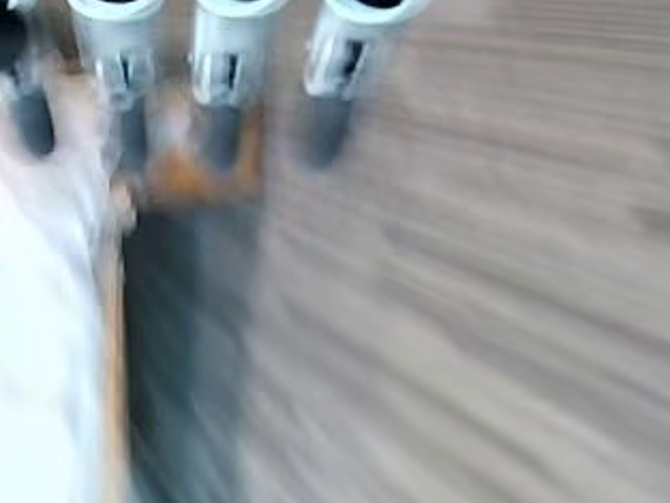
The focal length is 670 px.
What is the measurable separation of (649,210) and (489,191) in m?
0.165

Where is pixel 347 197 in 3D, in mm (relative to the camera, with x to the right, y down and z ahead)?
(15, -77, 1004)

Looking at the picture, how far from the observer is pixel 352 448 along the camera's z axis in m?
1.089

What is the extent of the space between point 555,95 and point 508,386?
0.332 meters

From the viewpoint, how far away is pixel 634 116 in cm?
71.1

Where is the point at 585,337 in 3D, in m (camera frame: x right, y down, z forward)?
(0.248, 0.089, 0.789)

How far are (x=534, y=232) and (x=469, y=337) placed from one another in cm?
16.2

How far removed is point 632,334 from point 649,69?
0.251 metres

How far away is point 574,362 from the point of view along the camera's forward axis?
804mm

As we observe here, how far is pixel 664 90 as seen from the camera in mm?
688

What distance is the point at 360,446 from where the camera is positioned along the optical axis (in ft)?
3.523

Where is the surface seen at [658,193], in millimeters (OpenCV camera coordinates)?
(282, -52, 708)

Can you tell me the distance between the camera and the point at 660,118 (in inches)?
27.38

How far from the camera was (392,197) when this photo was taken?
0.941 meters

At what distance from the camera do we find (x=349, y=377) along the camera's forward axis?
3.498ft

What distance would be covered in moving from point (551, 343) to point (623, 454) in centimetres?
12.6

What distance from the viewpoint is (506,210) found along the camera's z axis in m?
0.821
